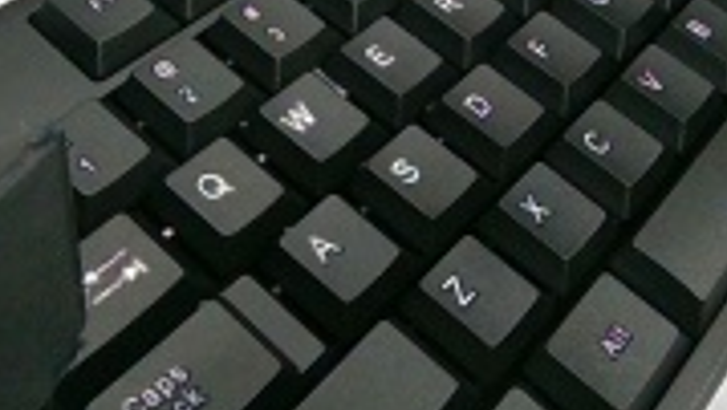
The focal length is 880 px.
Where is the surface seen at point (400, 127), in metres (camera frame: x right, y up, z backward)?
(0.006, 0.013, -0.149)

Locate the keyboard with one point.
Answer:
(521, 83)

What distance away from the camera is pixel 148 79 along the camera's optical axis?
14.3 cm

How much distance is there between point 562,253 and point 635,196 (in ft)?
0.07

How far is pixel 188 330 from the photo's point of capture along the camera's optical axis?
4.88 inches

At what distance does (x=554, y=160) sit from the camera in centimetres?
14.6

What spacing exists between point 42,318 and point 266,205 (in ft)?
0.17

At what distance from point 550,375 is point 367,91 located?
56 mm

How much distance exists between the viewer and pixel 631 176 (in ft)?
0.47

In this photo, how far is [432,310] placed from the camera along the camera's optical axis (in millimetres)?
130

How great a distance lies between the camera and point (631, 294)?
0.440ft

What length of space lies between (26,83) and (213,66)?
30mm

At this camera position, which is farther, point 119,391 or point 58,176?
point 119,391

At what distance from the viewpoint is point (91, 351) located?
12.1 centimetres

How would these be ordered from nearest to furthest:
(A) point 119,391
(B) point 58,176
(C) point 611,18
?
(B) point 58,176, (A) point 119,391, (C) point 611,18

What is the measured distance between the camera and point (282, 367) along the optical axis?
12.2 cm

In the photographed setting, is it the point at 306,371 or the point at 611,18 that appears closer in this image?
the point at 306,371

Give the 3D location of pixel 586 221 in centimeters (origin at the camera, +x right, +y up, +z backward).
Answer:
(3.6, -0.3, -14.0)
